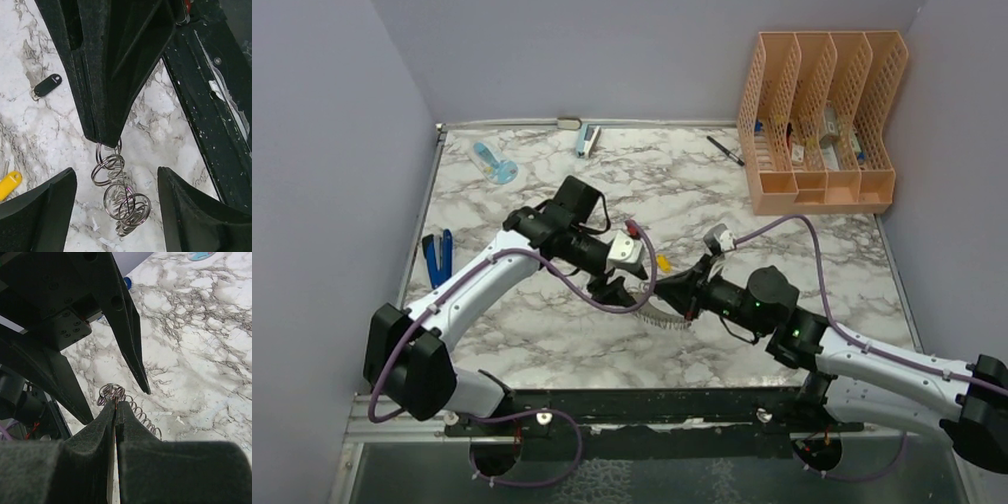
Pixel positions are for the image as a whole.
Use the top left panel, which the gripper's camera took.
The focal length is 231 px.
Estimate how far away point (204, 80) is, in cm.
36.8
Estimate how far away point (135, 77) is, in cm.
13.0
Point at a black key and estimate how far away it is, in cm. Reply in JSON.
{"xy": [48, 85], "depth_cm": 36.0}
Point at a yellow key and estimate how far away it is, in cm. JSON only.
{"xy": [6, 185], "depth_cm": 32.1}
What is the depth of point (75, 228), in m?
0.313
